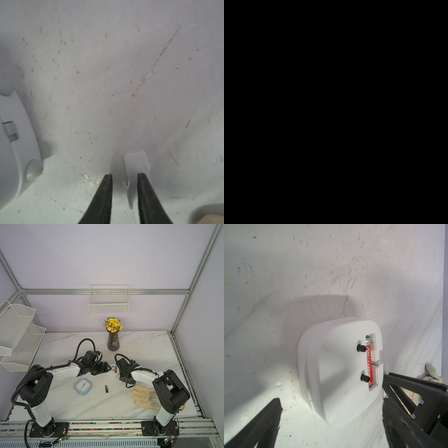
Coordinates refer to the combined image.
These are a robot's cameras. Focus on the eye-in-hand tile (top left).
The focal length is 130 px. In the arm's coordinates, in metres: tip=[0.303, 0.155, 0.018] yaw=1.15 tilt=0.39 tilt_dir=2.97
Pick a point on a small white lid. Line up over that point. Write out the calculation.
Small white lid: pixel (136, 163)
Where the gripper would land: (125, 177)
Gap right in the image ≈ 0.009 m
Gap up in the image ≈ 0.012 m
Image right, in the arm's axes = (cos(yaw), sin(yaw)) = (cos(1.15), sin(1.15)) = (0.408, 0.913)
Image up, in the arm's axes = (-sin(yaw), cos(yaw)) = (-0.913, 0.408)
Move = gap right × image right + gap up × image up = 0.009 × (0.408, 0.913) + 0.012 × (-0.913, 0.408) = (-0.007, 0.013) m
New position = tip + move = (0.303, 0.155) + (-0.007, 0.013) = (0.296, 0.168) m
Distance to move = √((-0.007)² + 0.013²) = 0.015 m
Lined up before moving (within 0.02 m)? 0.015 < 0.02, so yes
